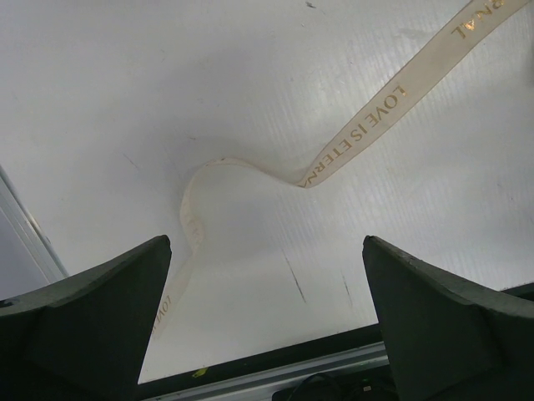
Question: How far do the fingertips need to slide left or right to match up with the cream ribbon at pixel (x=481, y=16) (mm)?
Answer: Just about 143 mm to the right.

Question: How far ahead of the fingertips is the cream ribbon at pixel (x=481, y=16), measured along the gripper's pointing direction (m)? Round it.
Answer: 0.15 m along the approach axis.

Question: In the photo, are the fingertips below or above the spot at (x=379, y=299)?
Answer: In the photo, the fingertips are above the spot at (x=379, y=299).

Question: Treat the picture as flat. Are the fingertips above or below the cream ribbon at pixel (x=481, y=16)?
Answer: The fingertips appear below the cream ribbon at pixel (x=481, y=16) in the picture.

